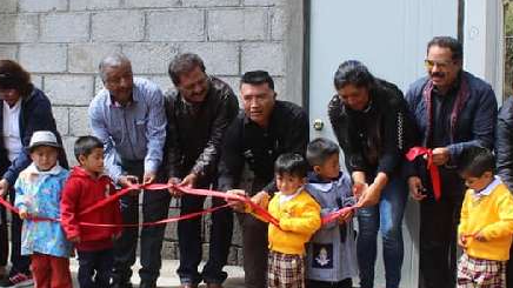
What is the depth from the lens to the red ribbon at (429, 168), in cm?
505.1
